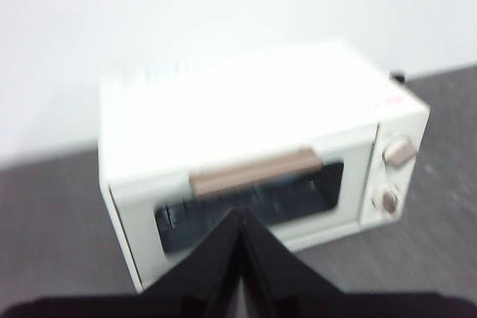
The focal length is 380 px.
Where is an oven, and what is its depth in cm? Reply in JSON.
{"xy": [259, 155], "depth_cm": 39.3}
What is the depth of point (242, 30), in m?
0.717
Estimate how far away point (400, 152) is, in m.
0.448
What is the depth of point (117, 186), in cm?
36.5
